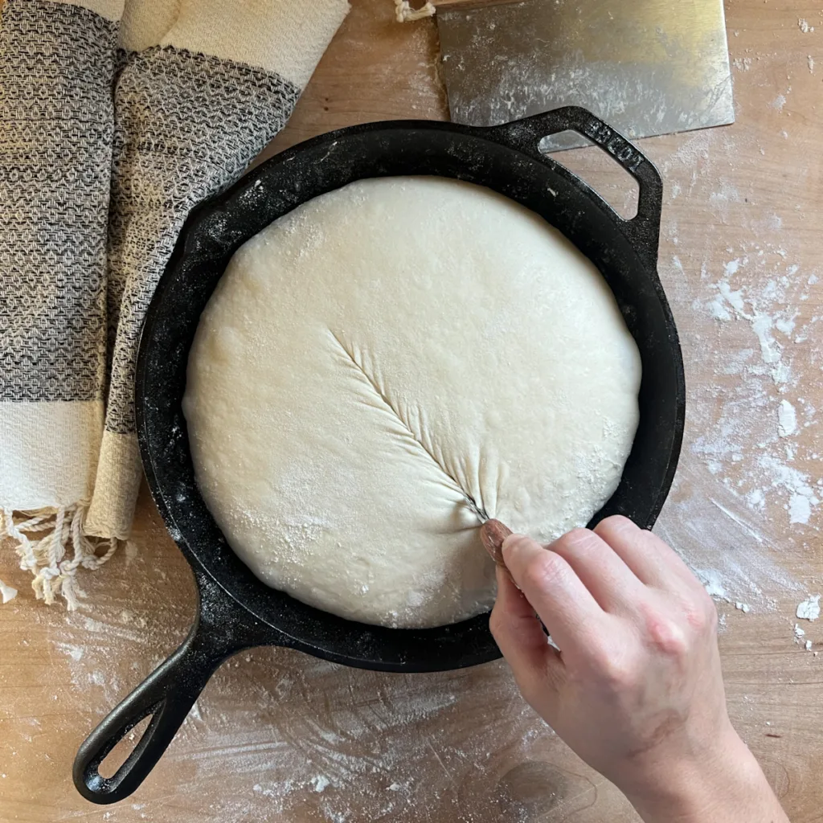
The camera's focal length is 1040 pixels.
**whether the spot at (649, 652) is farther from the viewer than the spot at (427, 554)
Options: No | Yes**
No

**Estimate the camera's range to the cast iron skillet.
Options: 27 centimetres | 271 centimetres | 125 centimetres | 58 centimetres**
58 centimetres

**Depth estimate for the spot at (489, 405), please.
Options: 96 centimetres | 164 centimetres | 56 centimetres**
56 centimetres

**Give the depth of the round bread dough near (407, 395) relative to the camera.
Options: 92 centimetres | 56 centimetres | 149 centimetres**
56 centimetres

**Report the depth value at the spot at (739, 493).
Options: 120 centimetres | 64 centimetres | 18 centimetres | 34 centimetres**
64 centimetres

